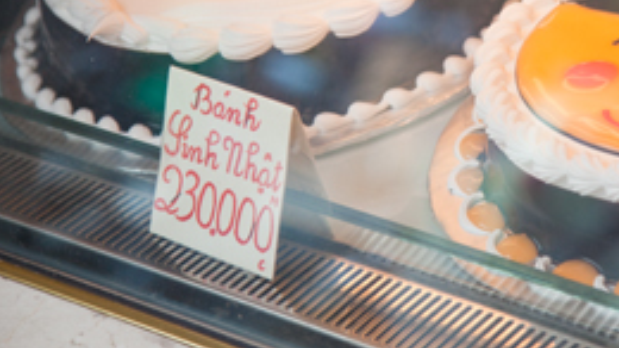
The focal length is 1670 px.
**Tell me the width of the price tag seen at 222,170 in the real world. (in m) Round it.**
0.06m

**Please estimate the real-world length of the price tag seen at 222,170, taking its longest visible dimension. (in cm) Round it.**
8cm

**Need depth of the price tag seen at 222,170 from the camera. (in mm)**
762mm

